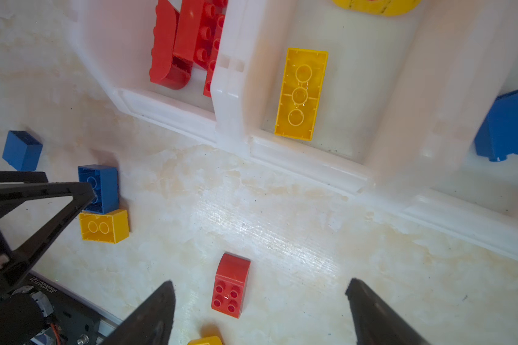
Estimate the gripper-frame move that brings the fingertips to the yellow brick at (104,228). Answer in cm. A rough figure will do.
Left by 18 cm; down by 7 cm; forward by 13 cm

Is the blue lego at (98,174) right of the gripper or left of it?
Left

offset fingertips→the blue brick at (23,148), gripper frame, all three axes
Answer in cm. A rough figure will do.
Left by 29 cm; up by 0 cm; forward by 18 cm

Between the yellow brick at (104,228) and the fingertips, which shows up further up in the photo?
The yellow brick at (104,228)

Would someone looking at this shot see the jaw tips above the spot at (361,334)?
Yes

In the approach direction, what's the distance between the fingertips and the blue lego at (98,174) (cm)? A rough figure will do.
14 cm

